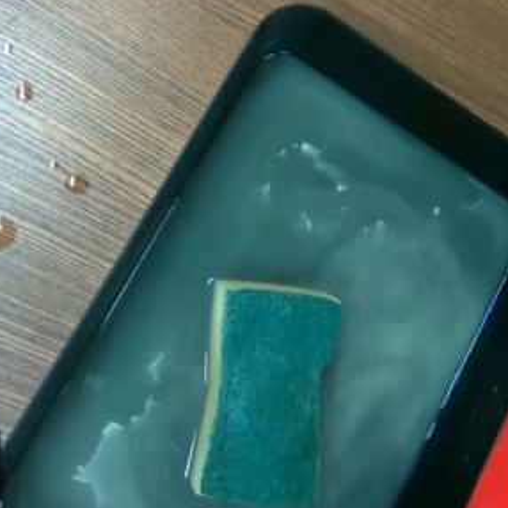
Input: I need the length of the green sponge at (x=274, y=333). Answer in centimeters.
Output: 9.1 centimeters
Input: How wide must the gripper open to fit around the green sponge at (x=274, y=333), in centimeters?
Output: 4.8 centimeters
